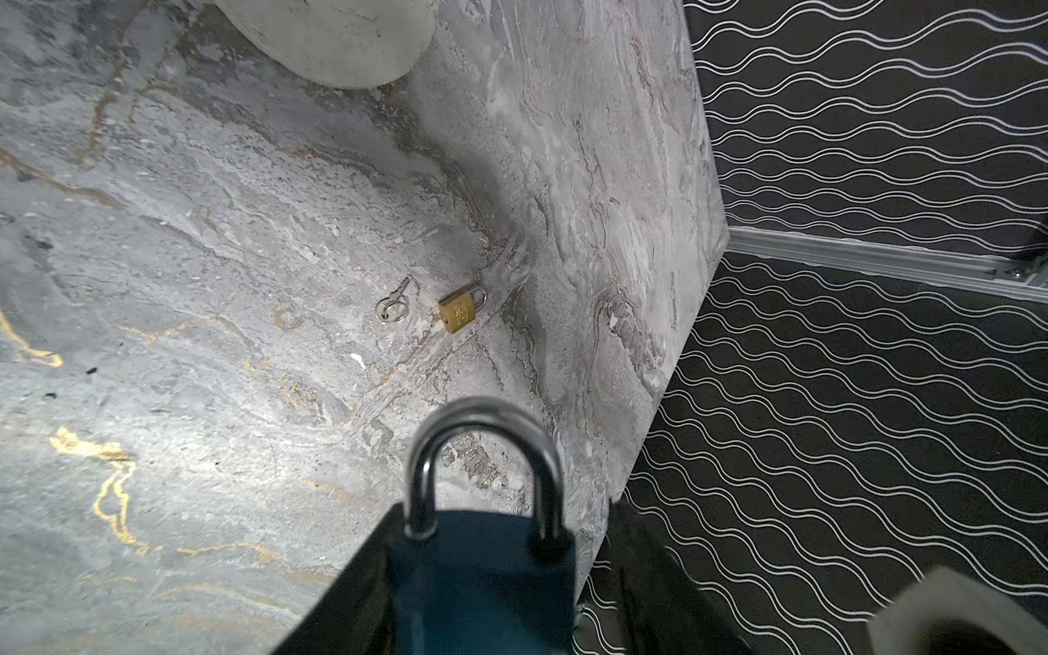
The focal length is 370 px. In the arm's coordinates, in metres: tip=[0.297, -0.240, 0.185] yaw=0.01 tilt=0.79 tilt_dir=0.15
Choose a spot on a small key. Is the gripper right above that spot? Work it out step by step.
Small key: pixel (391, 310)
Spot straight below the gripper: (291, 319)
Gap right in the picture ≈ 0.058 m
Gap up in the picture ≈ -0.010 m (as if seen from straight overhead; perspective puts the point's pixel above the landing spot)
Picture right, in the arm's axes = (cos(yaw), sin(yaw)) = (cos(0.01), sin(0.01)) = (1.000, 0.010)
Picture up, in the arm's axes = (-sin(yaw), cos(yaw)) = (-0.010, 1.000)
Move = gap right × picture right + gap up × picture up = 0.058 × (1.000, 0.010) + (-0.010) × (-0.010, 1.000) = (0.058, -0.009) m
Target = tip + move = (0.297, -0.240) + (0.058, -0.009) = (0.355, -0.249) m
Length of the move = √(0.058² + (-0.009)²) = 0.059 m
Lined up (within 0.02 m)? 0.059 ≥ 0.02, so no
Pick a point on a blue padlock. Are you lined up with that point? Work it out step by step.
Blue padlock: pixel (449, 610)
Spot straight below the gripper: (291, 319)
Gap right in the picture ≈ -0.026 m (as if seen from straight overhead; perspective puts the point's pixel right of the landing spot)
Gap up in the picture ≈ 0.006 m (as if seen from straight overhead; perspective puts the point's pixel below the landing spot)
Picture right, in the arm's axes = (cos(yaw), sin(yaw)) = (cos(0.01), sin(0.01)) = (1.000, 0.010)
Picture up, in the arm's axes = (-sin(yaw), cos(yaw)) = (-0.010, 1.000)
Move = gap right × picture right + gap up × picture up = -0.026 × (1.000, 0.010) + 0.006 × (-0.010, 1.000) = (-0.026, 0.006) m
Target = tip + move = (0.297, -0.240) + (-0.026, 0.006) = (0.271, -0.234) m
Length of the move = √((-0.026)² + 0.006²) = 0.027 m
Lined up (within 0.02 m)? 0.027 ≥ 0.02, so no
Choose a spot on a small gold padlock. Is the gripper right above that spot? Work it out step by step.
Small gold padlock: pixel (460, 308)
Spot straight below the gripper: (291, 319)
Gap right in the picture ≈ 0.108 m
Gap up in the picture ≈ -0.019 m (as if seen from straight overhead; perspective puts the point's pixel above the landing spot)
Picture right, in the arm's axes = (cos(yaw), sin(yaw)) = (cos(0.01), sin(0.01)) = (1.000, 0.010)
Picture up, in the arm's axes = (-sin(yaw), cos(yaw)) = (-0.010, 1.000)
Move = gap right × picture right + gap up × picture up = 0.108 × (1.000, 0.010) + (-0.019) × (-0.010, 1.000) = (0.108, -0.018) m
Target = tip + move = (0.297, -0.240) + (0.108, -0.018) = (0.405, -0.258) m
Length of the move = √(0.108² + (-0.018)²) = 0.109 m
Lined up (within 0.02 m)? 0.109 ≥ 0.02, so no
